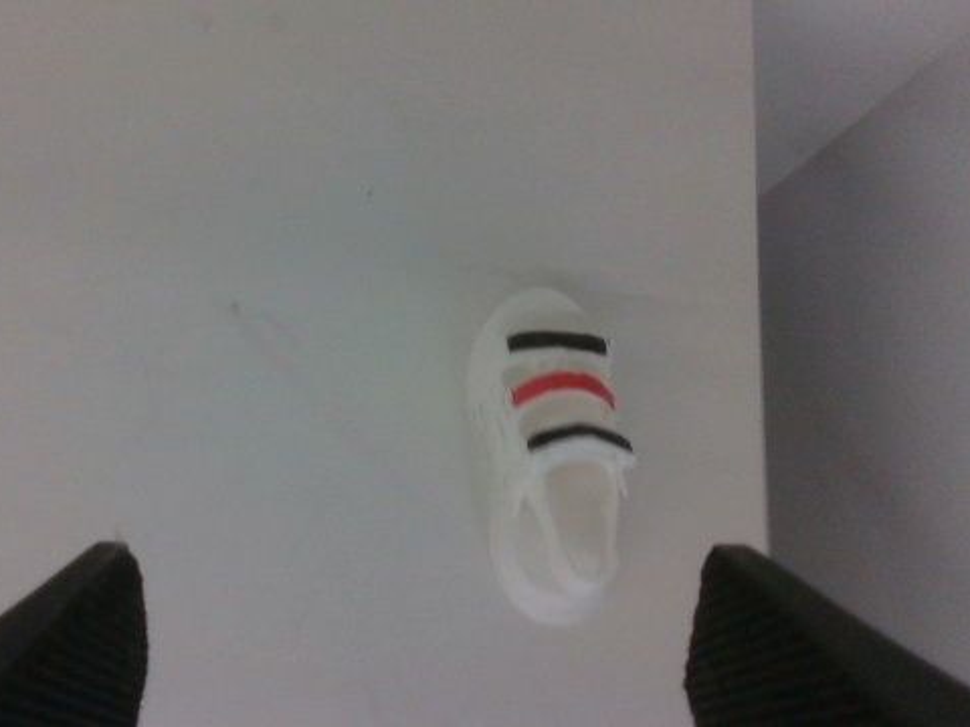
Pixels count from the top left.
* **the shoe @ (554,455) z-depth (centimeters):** 37
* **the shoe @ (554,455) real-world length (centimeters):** 14
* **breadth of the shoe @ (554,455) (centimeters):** 6
